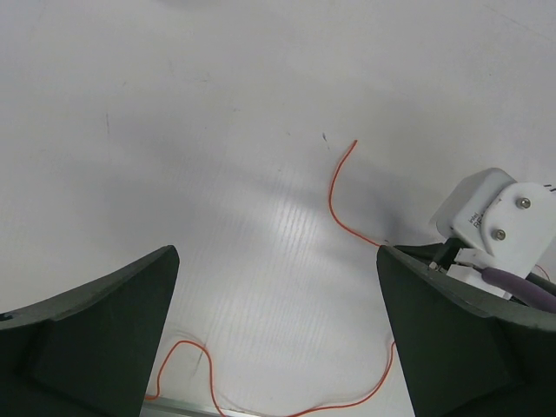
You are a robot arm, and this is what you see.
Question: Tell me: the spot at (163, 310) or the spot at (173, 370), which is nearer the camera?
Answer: the spot at (163, 310)

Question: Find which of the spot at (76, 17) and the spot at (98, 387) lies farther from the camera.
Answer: the spot at (76, 17)

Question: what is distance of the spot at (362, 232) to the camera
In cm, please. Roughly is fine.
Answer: 32 cm

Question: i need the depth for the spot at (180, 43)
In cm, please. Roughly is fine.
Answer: 29 cm

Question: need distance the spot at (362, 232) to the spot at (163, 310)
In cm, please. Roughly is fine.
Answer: 23 cm

